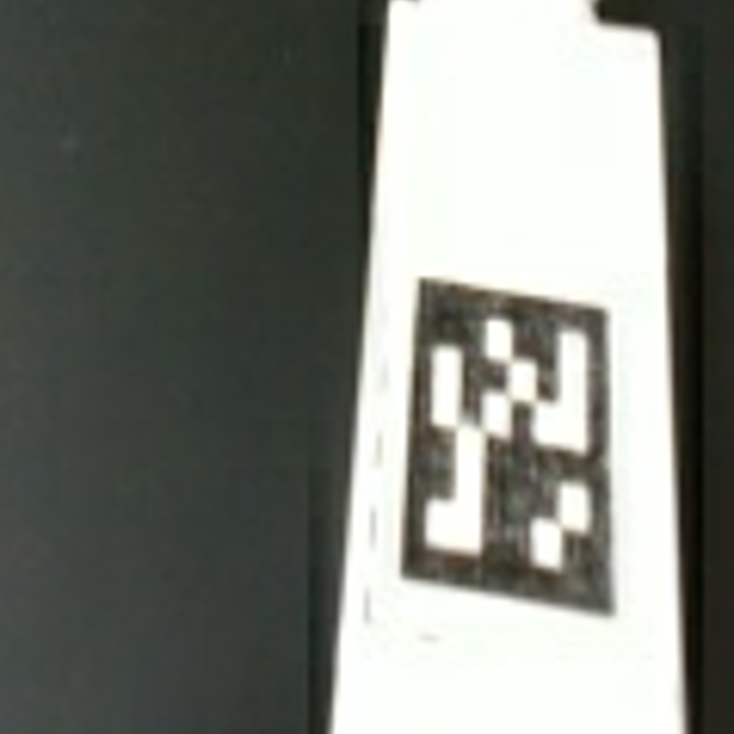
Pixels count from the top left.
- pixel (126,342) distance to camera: 13.1 centimeters
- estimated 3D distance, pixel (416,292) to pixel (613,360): 2.0 centimeters
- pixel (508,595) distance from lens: 8.7 centimeters
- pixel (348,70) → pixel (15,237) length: 5.0 centimeters
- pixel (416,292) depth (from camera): 9.8 centimeters
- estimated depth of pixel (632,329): 9.7 centimeters
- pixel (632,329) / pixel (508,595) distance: 2.1 centimeters
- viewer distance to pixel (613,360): 9.5 centimeters
